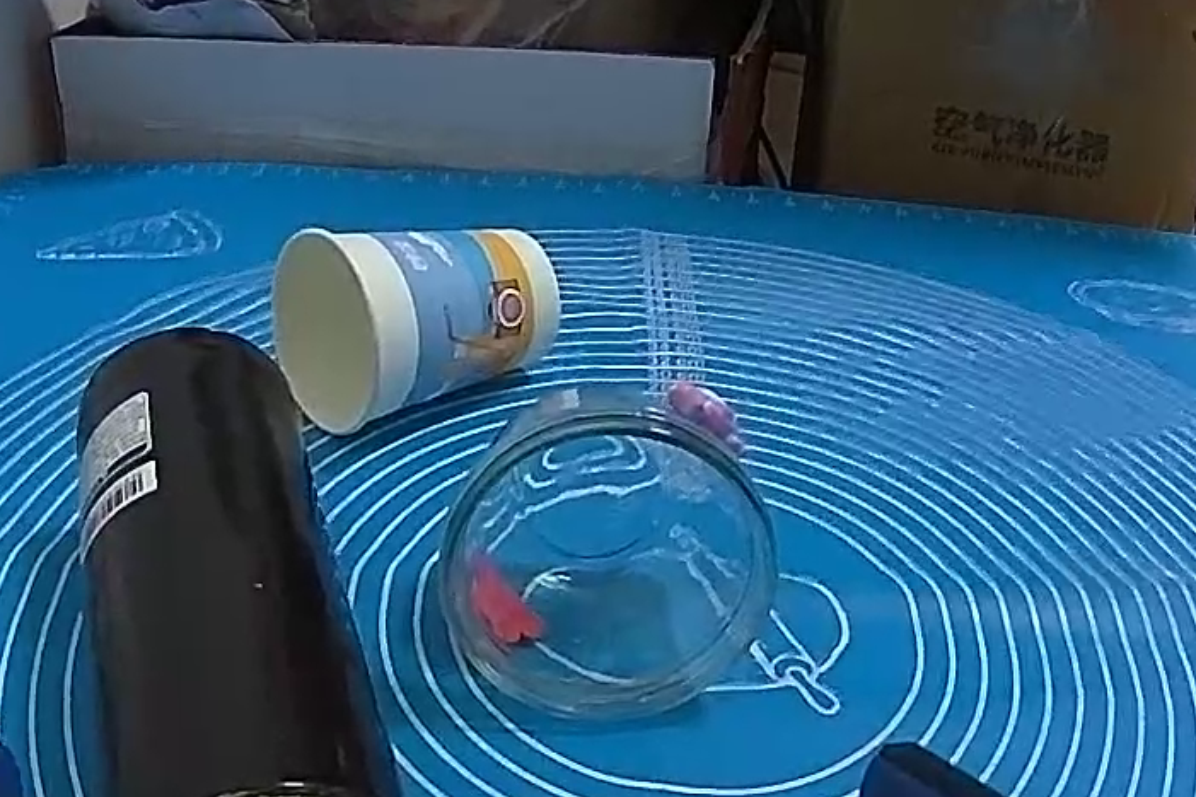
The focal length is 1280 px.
Of the right or left border of the picture, which does the white paper cup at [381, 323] sit away from? Answer: right
Would you be wrong to say the white paper cup is in neither the centre nor the right of the picture? Answer: no
